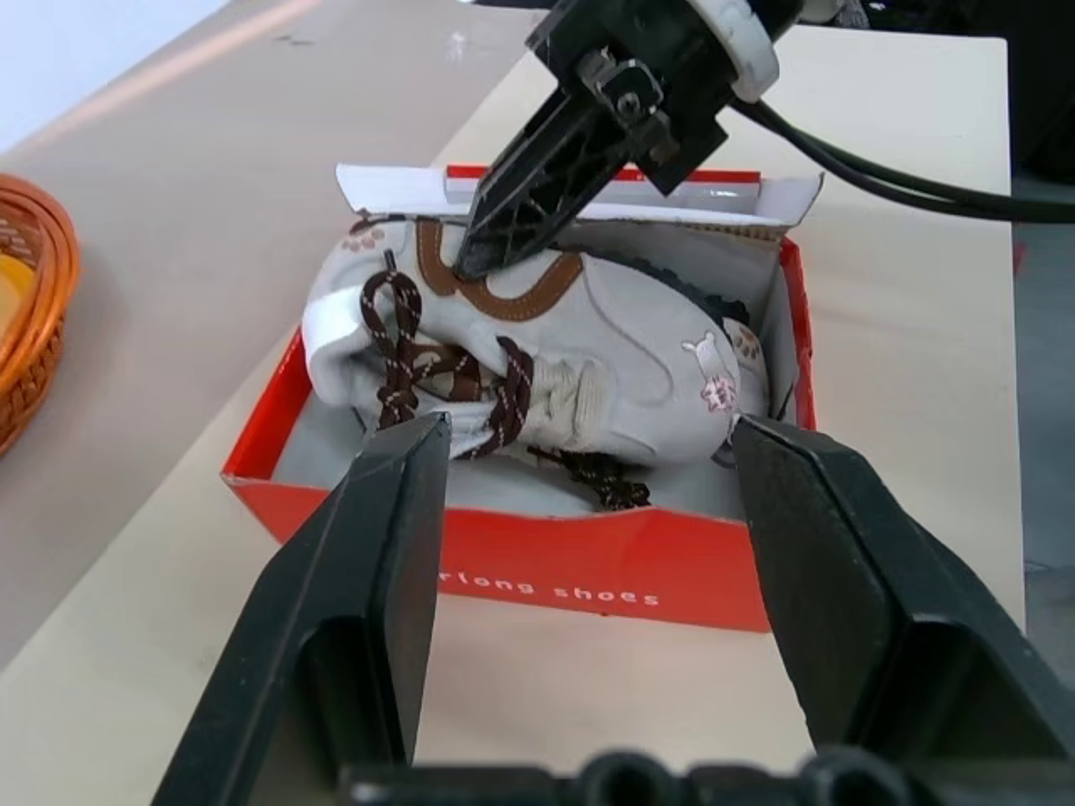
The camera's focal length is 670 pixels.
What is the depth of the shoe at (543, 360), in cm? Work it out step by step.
True size ≈ 17.6 cm
Opposite edges: (307, 307), (764, 411)
Size in the image = √((764 - 307)² + (411 - 307)²) = 469 px
Distance from the camera = focal length × true size / size in the image = 670 × 17.6 / 469 = 25.1 cm
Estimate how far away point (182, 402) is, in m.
0.352
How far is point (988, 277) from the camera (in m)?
0.358
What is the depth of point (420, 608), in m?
0.076
